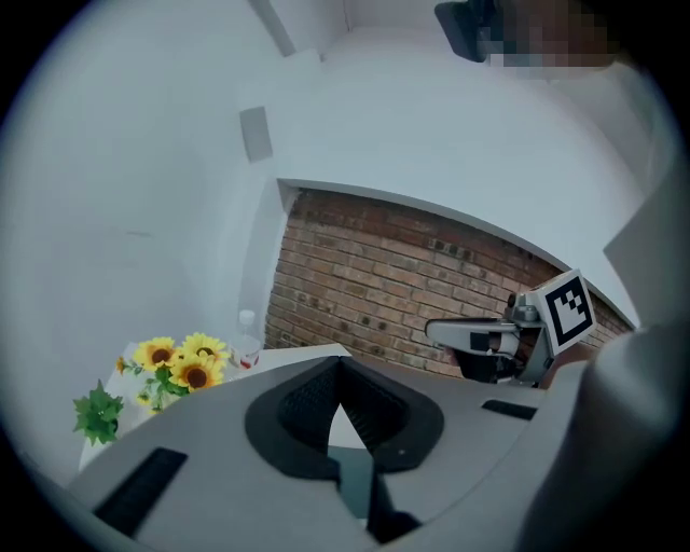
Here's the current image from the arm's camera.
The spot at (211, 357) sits 23.7cm from the camera.
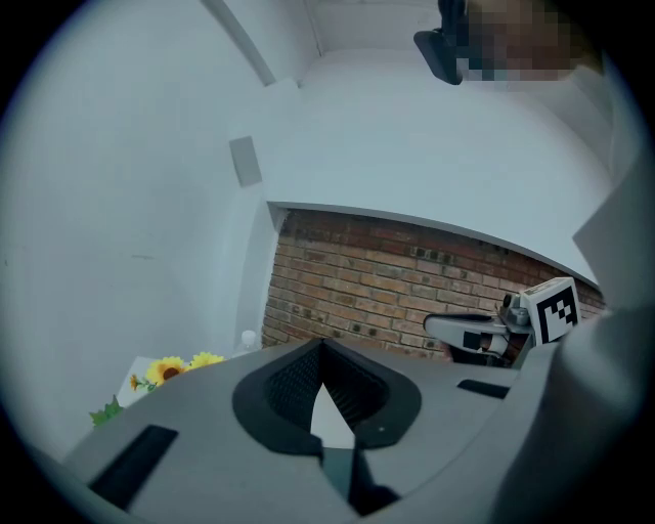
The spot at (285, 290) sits 80.5cm from the camera.
